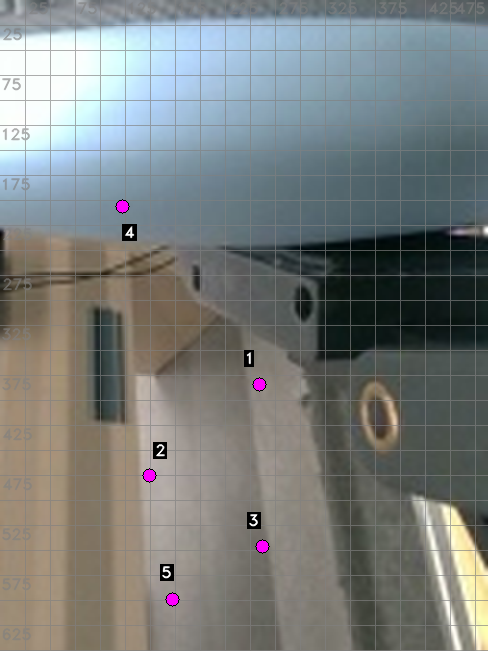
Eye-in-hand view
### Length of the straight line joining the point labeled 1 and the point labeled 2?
0.53m.

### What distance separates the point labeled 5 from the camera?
1.95m.

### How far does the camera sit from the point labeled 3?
1.67m.

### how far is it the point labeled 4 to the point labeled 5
1.98m.

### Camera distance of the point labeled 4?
0.07m.

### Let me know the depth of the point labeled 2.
2.13m.

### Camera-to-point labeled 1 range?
1.74m.

